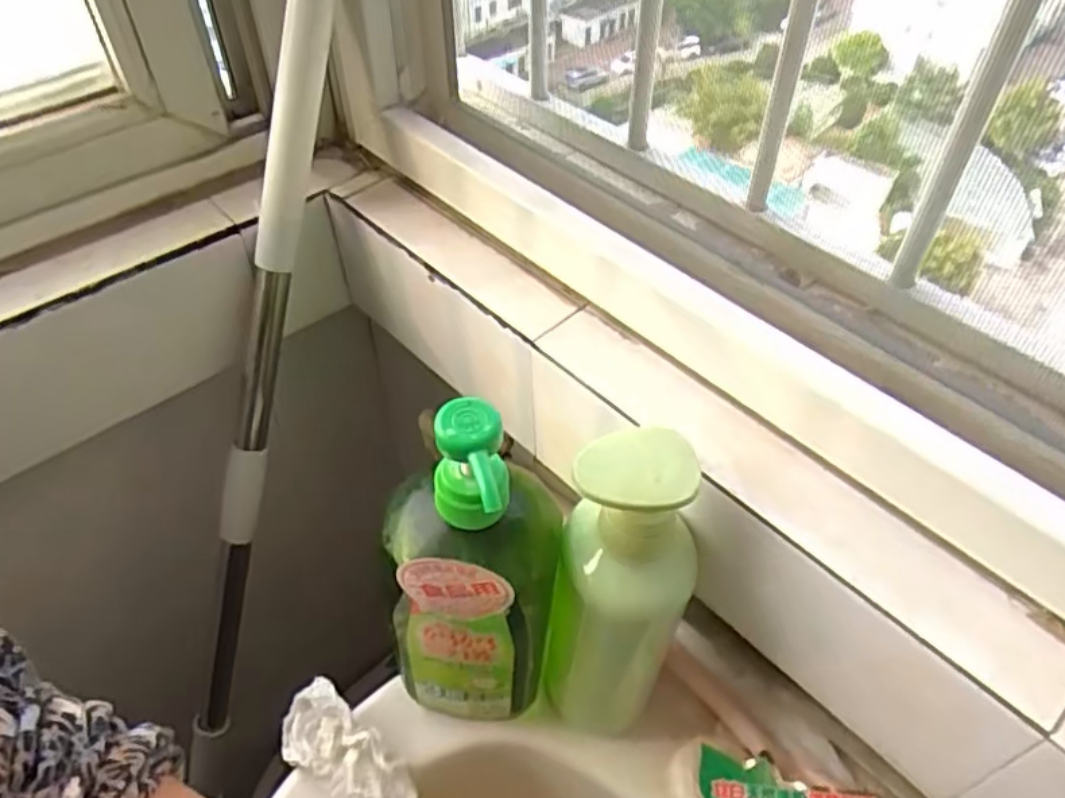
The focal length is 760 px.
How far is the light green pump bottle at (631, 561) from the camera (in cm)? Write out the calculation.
Edge pixels: (653, 426), (602, 735)
Real size ≈ 18.1 cm
Apparent size = √((653 − 602)² + (735 − 426)²) = 313 px
Distance = focal length × real size / apparent size = 760 × 18.1 / 313 = 43.9 cm
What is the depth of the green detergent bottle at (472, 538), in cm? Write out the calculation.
Edge pixels: (488, 402), (438, 712)
Real size ≈ 17.5 cm
Apparent size = √((488 − 438)² + (712 − 402)²) = 314 px
Distance = focal length × real size / apparent size = 760 × 17.5 / 314 = 42.4 cm
